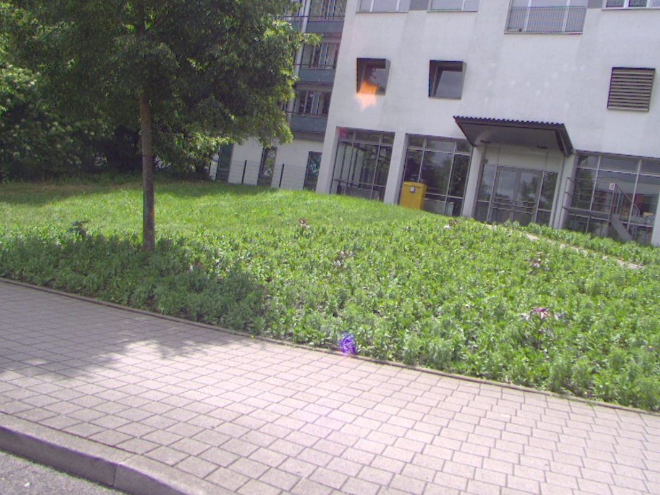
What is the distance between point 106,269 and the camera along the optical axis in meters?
8.69

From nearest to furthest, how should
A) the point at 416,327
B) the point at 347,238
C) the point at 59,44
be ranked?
the point at 416,327 < the point at 59,44 < the point at 347,238

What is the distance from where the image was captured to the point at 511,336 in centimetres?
704

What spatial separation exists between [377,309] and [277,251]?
4.25 metres

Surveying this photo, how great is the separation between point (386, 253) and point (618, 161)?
20.6m

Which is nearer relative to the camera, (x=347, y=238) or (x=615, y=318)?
(x=615, y=318)

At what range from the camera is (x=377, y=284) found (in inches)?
352

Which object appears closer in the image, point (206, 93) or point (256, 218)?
point (206, 93)

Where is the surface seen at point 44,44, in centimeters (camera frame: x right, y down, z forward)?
(-445, -305, 948)

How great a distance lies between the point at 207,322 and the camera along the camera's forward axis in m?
7.25

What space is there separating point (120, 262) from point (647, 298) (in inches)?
328

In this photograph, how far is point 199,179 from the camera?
2405 cm

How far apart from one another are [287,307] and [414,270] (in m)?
3.19

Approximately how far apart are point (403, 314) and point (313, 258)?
272cm

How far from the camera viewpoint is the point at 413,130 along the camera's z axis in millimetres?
27812

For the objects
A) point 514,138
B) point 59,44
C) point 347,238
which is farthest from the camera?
point 514,138

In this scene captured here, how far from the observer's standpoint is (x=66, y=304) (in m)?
7.55

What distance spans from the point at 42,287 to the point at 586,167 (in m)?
21.7

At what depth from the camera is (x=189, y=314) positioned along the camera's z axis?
24.6 feet

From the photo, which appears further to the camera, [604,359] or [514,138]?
[514,138]

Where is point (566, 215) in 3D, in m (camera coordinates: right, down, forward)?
(9.60, -1.25, 24.60)

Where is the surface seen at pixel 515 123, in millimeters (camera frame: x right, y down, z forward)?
(7002, -4484, 22879)

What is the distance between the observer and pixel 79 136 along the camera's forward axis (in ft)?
68.3
